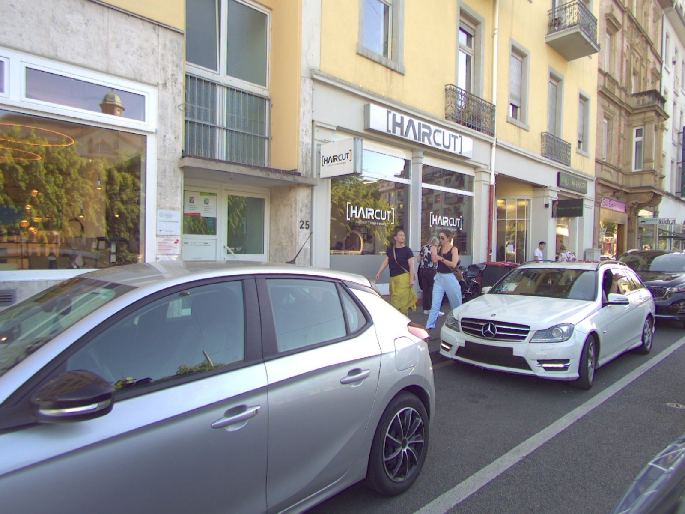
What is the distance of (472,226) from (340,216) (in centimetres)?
494

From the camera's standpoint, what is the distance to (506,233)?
17985 millimetres

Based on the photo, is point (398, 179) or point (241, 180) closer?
point (241, 180)

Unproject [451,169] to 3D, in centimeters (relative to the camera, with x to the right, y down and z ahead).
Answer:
(287, -224, 1145)

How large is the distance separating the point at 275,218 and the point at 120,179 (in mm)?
2815

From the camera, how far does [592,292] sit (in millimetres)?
5816

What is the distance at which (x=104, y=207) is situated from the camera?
26.8ft

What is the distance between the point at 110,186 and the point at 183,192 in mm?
1849

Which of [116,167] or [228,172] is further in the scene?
[116,167]

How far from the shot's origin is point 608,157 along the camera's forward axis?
19.2 meters

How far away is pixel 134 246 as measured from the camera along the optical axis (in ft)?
22.3

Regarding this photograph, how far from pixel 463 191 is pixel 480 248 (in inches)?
66.2

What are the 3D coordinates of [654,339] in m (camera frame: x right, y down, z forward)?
(4.95, 1.27, 7.06)

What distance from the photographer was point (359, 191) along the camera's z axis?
16110 mm

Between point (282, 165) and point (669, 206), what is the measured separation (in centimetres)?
3027

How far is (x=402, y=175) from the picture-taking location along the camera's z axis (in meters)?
10.0

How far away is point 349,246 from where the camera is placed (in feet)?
46.9

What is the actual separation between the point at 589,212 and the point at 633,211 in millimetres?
6546

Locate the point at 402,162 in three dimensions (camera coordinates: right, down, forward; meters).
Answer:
(1.40, -2.15, 10.14)

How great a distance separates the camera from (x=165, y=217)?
6027 millimetres

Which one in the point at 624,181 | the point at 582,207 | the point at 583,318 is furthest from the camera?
the point at 624,181

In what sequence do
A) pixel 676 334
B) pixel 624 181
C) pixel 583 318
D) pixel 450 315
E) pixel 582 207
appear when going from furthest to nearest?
pixel 624 181 > pixel 582 207 > pixel 676 334 > pixel 450 315 > pixel 583 318

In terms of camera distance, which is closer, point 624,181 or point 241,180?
point 241,180
